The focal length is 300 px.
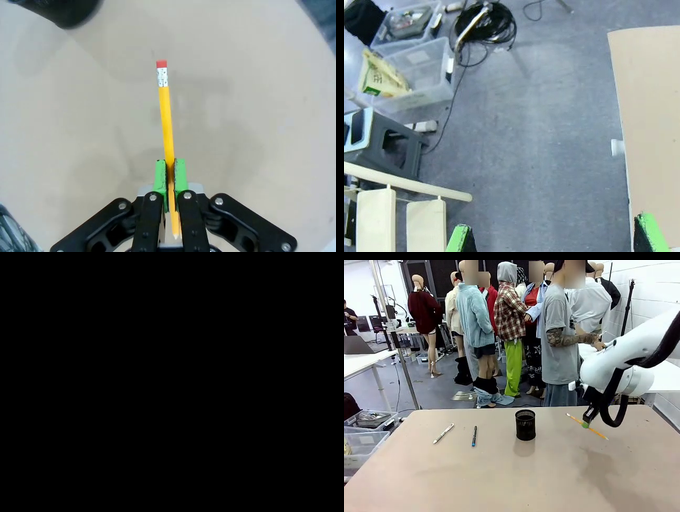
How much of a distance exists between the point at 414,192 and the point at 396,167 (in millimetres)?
229

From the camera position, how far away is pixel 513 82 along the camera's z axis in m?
1.619

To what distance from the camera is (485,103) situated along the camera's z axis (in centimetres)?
162.2

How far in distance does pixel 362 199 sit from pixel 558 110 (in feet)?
3.306

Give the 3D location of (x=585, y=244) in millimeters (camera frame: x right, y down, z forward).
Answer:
(310, 506, 1172)

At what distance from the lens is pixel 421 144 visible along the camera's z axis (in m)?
1.653

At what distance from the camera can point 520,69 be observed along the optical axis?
1.639m

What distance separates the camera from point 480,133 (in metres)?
1.555

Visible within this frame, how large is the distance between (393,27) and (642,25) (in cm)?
170.1

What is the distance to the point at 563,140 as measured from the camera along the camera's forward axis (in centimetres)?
139.2

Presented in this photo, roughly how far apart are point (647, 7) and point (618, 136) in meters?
0.862

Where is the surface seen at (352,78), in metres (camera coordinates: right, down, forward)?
(-1.338, -0.407, 2.224)

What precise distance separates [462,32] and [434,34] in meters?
0.221

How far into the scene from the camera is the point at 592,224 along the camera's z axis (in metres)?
1.195

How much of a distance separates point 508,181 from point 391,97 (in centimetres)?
90.7

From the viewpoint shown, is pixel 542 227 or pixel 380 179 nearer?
pixel 380 179

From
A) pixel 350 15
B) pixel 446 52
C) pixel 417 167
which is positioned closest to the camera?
pixel 417 167

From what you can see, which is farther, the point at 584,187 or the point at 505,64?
the point at 505,64

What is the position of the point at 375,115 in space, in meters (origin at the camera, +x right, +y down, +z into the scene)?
(-0.646, -0.055, 1.303)

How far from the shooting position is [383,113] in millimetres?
1837

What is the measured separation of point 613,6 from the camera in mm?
1631

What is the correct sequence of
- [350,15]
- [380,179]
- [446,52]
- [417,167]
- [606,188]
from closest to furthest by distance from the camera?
[380,179], [606,188], [417,167], [446,52], [350,15]

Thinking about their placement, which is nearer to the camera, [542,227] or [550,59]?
[542,227]
